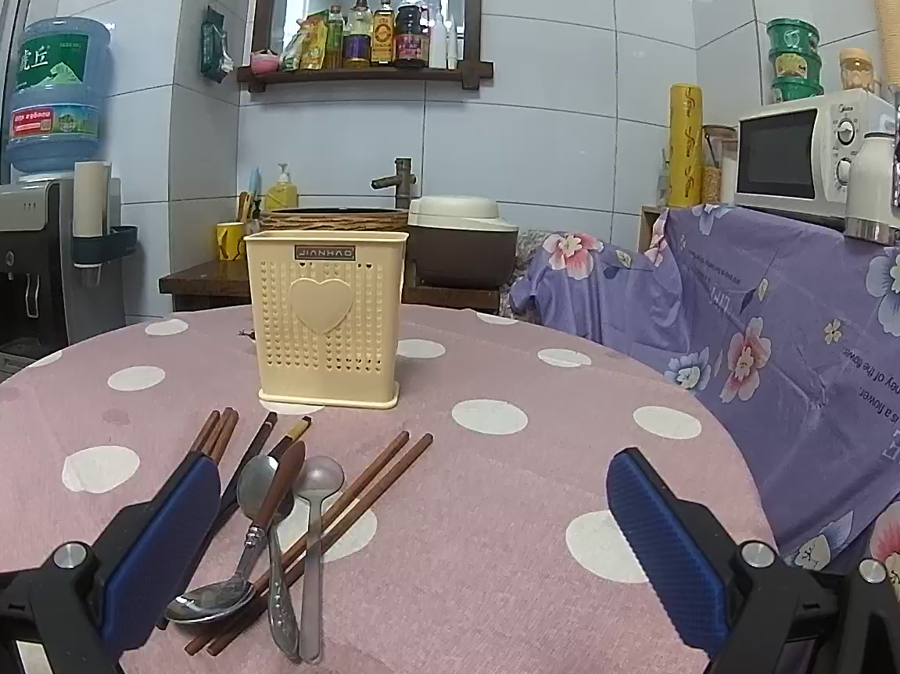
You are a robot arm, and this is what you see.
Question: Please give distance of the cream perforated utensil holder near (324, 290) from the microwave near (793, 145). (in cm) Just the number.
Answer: 97

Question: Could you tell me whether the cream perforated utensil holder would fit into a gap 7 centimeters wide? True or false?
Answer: false

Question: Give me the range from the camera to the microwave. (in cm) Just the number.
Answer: 71

